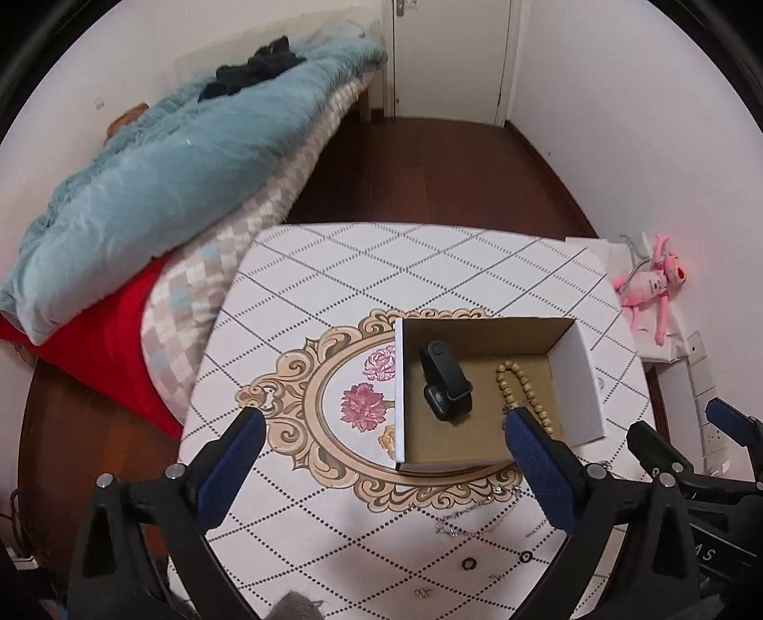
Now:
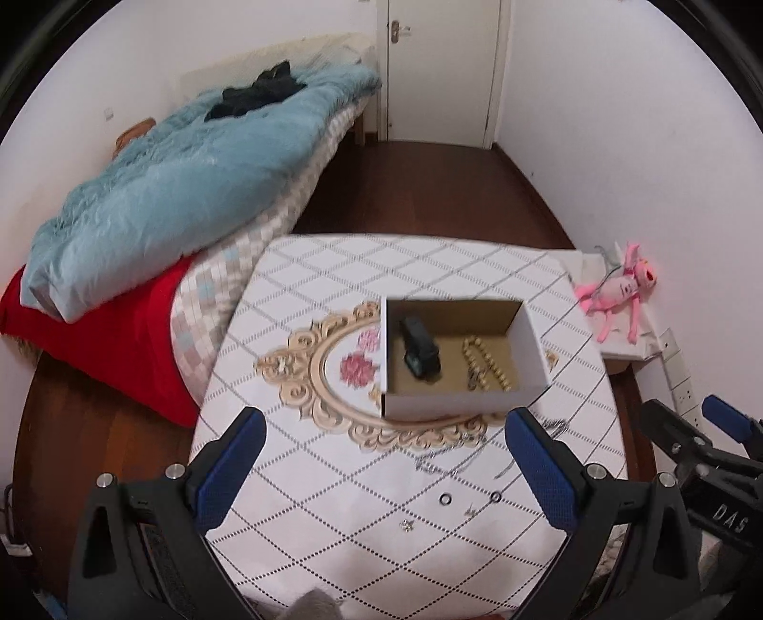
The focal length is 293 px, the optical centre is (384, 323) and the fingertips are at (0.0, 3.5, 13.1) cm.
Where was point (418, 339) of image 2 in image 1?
[445, 373]
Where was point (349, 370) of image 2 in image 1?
[353, 406]
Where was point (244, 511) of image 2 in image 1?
[236, 569]
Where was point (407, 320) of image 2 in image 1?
[430, 348]
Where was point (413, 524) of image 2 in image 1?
[431, 591]
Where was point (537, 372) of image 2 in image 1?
[589, 415]
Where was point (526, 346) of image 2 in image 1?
[576, 378]
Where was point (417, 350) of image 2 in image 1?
[442, 386]
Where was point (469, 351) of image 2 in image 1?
[504, 381]
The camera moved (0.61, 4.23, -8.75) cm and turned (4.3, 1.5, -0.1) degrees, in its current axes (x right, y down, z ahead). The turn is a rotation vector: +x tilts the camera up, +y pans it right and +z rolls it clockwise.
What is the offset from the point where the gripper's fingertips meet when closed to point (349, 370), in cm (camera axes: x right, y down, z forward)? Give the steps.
In image 1: (353, 406)
Lens distortion: small
With the camera's turn undone = (353, 406) rotated by (-4.3, -1.5, 0.1) degrees = (344, 431)
Shift in y = 431 − 370 = 61 px
Pixels from centre = 431 − 323 = 108 px
Depth = (focal length × move down − pixels from centre × move ahead) / shift = (293 × 4.23 − 108 × (-8.75)) / 61 = (1239.39 − (-945)) / 61 = 2184.39 / 61 = 35.8 cm
Right of the camera = (x − centre x) × depth / focal length = (349 − 384) × 35.8 / 293 = -4.3 cm
Down from the camera = (y − centre y) × depth / focal length = (370 − 323) × 35.8 / 293 = 5.7 cm
Offset = (right, down, depth) − fingertips = (-4.3, 5.7, 35.8) − (0.0, 3.5, 13.1) = (-4.3, 2.2, 22.7) cm
Would the fingertips close on that exact spot? no
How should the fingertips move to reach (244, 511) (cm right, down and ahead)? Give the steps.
In image 1: (236, 569)
Lens distortion: too large to triangulate
Depth ≈ 23.9 cm
Right of the camera ≈ -14.9 cm
Down from the camera ≈ 20.0 cm
Offset = (right, down, depth) − fingertips = (-14.9, 20.0, 23.9) − (0.0, 3.5, 13.1) = (-14.9, 16.5, 10.8) cm
Would the fingertips close on that exact spot? no
